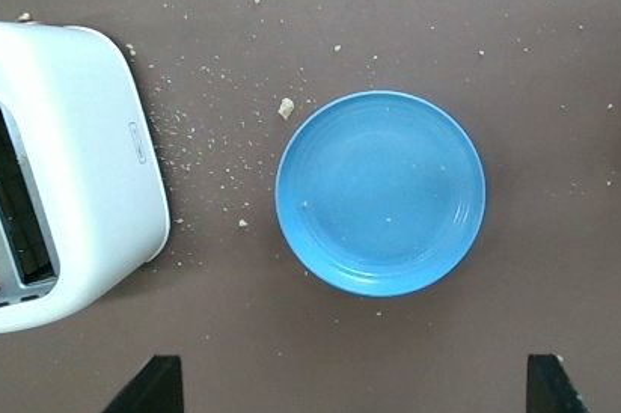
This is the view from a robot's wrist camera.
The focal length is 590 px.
**If the camera turned toward the white toaster and badly overshot, from which edge of the view would the white toaster leave, right or left?**
right

**Suppose the image is cut down the middle and the two halves trade places. Would the white toaster then sit in the right-hand half?**
yes

